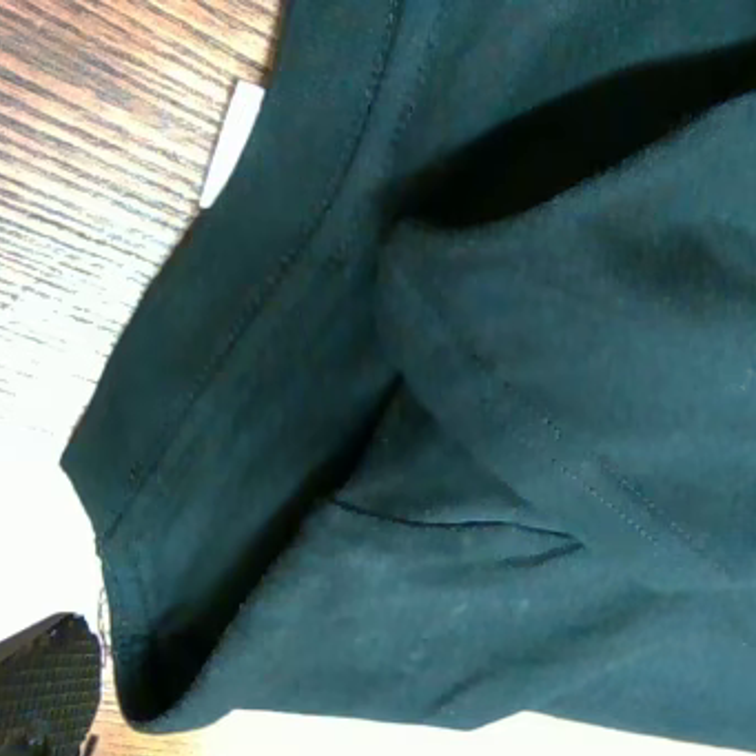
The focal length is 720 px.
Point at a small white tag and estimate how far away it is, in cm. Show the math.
Pixel: (247, 98)
Opposite edges: (209, 208), (250, 86)
Apparent size = sqrt((250 - 209)^2 + (208 - 86)^2) = 129 px
True size: about 2.5 cm
Distance = focal length * true size / apparent size = 720 * 2.5 / 129 = 14.0 cm
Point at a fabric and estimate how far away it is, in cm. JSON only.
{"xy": [626, 378], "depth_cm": 16.2}
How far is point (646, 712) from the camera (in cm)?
25.4
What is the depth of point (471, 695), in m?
0.23
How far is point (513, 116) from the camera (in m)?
0.14
